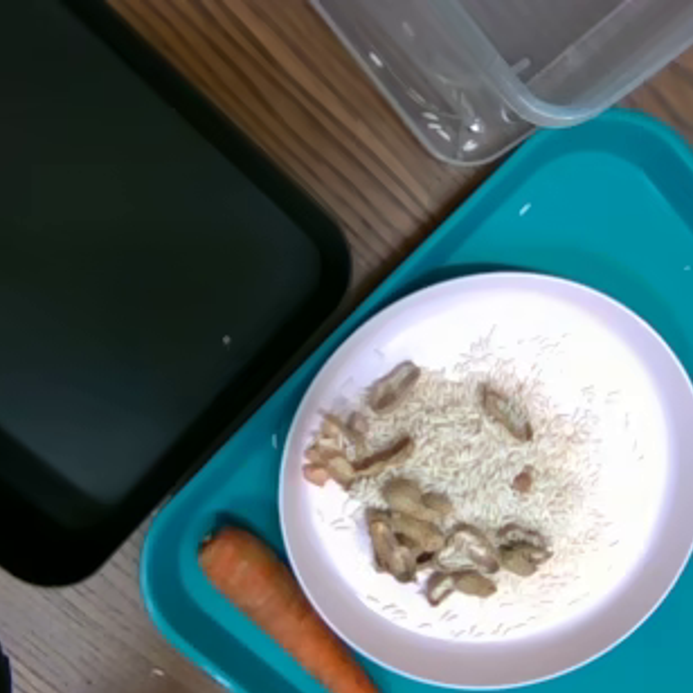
width of the white bowl, in inches? Answer in JSON. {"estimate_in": 7.4}
For this image, determine the depth of the white bowl. (Unit: inches) Answer in JSON. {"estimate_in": 12.2}
Guess how far the carrot is from the lens. (Unit: inches) Answer in JSON. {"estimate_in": 11.9}
